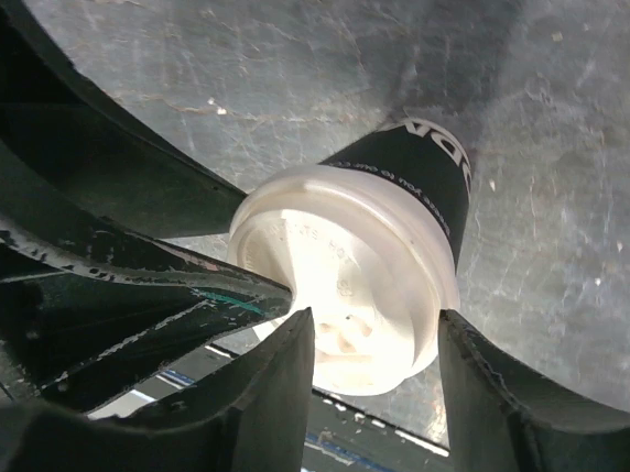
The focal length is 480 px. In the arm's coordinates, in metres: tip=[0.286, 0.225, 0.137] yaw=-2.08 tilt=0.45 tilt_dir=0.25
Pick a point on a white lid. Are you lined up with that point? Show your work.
White lid: pixel (336, 233)
Going straight down, the gripper lands at: (381, 309)
Error right in the picture ≈ -0.014 m
Error up in the picture ≈ 0.025 m
Picture right, in the arm's axes = (cos(yaw), sin(yaw)) = (cos(-2.08), sin(-2.08)) = (-0.487, -0.873)
Picture up, in the arm's axes = (-sin(yaw), cos(yaw)) = (0.873, -0.487)
Move = error right · picture right + error up · picture up = -0.014 · (-0.487, -0.873) + 0.025 · (0.873, -0.487) = (0.029, 0.000) m
Target = tip + move = (0.286, 0.225) + (0.029, 0.000) = (0.315, 0.225) m
Distance to move = √(0.029² + 0.000²) = 0.029 m
Lined up (within 0.02 m)? 0.029 ≥ 0.02, so no
